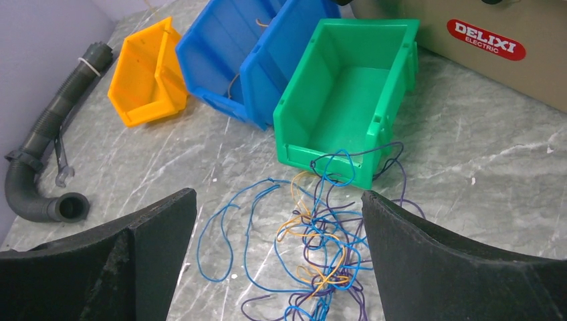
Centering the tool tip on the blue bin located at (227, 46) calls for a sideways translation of 9.4 centimeters left.
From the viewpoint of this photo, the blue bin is 46.5 centimeters away.
